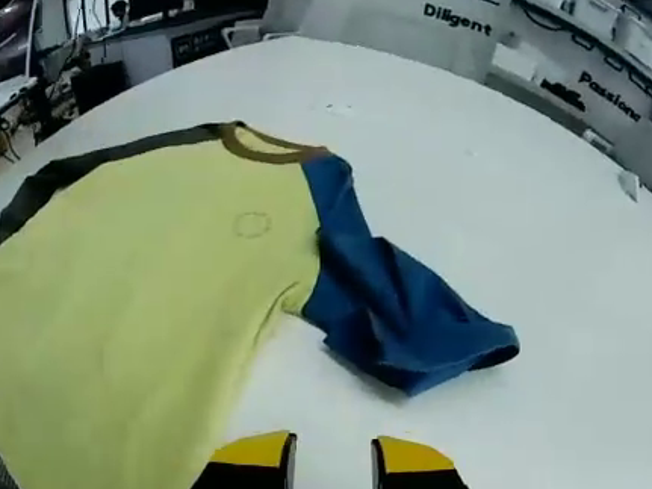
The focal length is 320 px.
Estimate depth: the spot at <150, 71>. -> Approximately 177.1 centimeters
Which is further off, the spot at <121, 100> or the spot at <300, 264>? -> The spot at <121, 100>
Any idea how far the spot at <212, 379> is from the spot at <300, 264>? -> Approximately 10.7 centimeters
